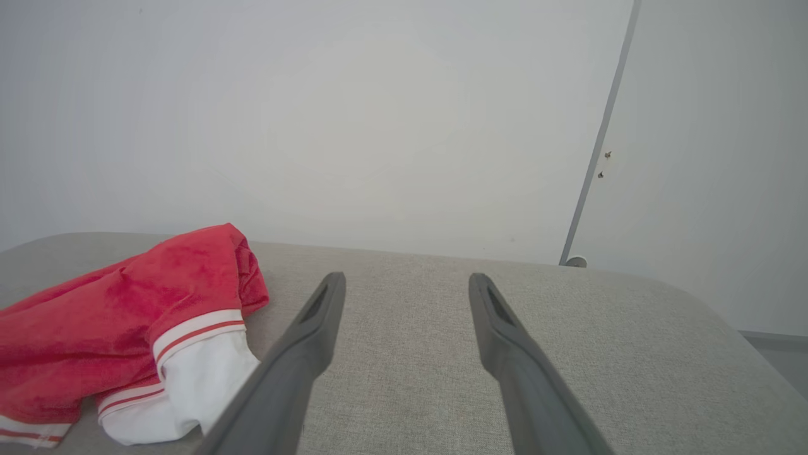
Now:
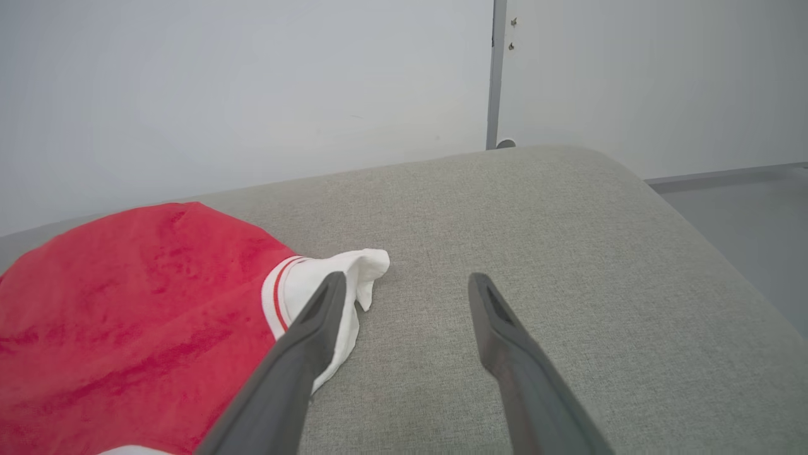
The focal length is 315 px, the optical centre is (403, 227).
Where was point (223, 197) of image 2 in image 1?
[309, 252]
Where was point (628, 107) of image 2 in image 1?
[709, 253]
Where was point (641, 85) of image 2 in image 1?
[725, 234]
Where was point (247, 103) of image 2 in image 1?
[347, 172]
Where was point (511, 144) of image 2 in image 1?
[583, 262]
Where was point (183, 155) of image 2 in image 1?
[274, 202]
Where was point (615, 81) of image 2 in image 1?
[699, 225]
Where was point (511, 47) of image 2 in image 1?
[600, 175]
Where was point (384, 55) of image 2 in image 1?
[482, 159]
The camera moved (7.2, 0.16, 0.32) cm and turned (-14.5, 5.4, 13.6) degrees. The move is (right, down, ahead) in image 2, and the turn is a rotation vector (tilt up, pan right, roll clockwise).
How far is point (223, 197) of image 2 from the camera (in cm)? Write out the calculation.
Same point in image 1: (309, 252)
Lens distortion: small
Without the rotation = (309, 252) rotated by (14.5, -5.4, -13.6) degrees = (275, 198)
Parallax in x = 275 - 223 = 52 px
Pixels from centre = 275 - 403 = -128 px
Depth = (focal length * move right - pixels from centre * move ahead) / parallax = (315 * 7.2 - (-128) * 0.32) / 52 = (2268 - (-40.96)) / 52 = 2308.96 / 52 = 44.4 cm
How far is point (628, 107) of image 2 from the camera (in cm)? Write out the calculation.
Same point in image 1: (709, 253)
Lens distortion: too large to triangulate
Estimated depth ~ 67.6 cm
